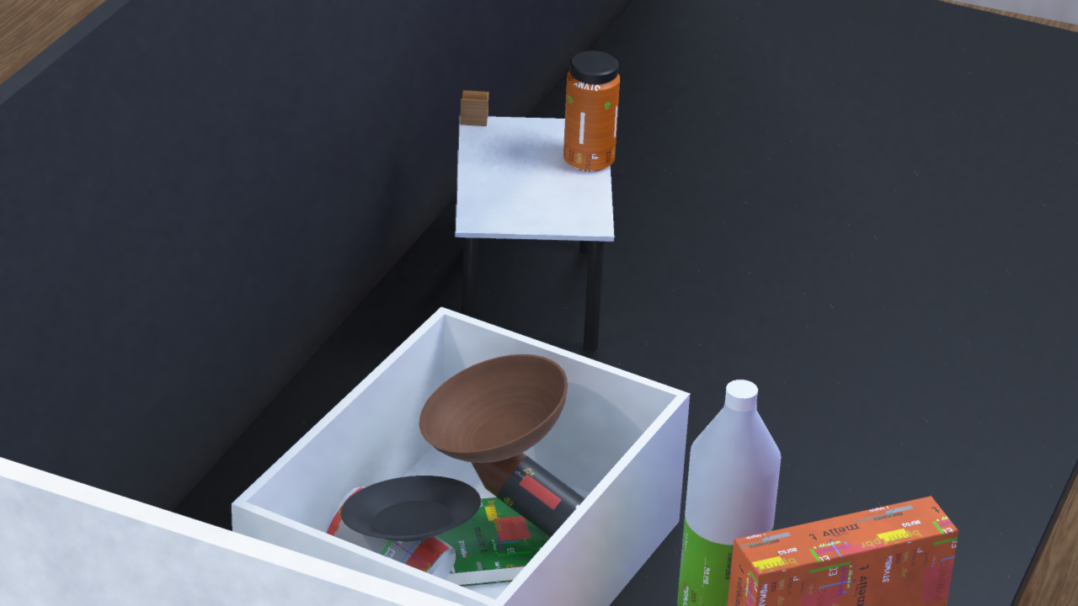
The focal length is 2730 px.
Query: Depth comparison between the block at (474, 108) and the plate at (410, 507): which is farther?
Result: From the camera's viewpoint, the farther of the block at (474, 108) and the plate at (410, 507) is the block.
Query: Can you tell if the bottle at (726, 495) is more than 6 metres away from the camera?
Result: No
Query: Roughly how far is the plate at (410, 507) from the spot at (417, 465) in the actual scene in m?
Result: distance from the plate at (410, 507) to the spot at (417, 465) is roughly 0.25 metres
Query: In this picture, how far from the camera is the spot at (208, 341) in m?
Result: From the lens, the spot at (208, 341) is about 2.98 metres away.
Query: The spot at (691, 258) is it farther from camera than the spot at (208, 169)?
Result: Yes
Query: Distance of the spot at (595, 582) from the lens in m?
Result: The distance from the camera to the spot at (595, 582) is 2.75 metres.
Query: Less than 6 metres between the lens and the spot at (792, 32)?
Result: Yes
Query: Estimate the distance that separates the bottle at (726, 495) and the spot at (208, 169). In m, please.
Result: The distance separating the bottle at (726, 495) and the spot at (208, 169) is roughly 0.67 metres.
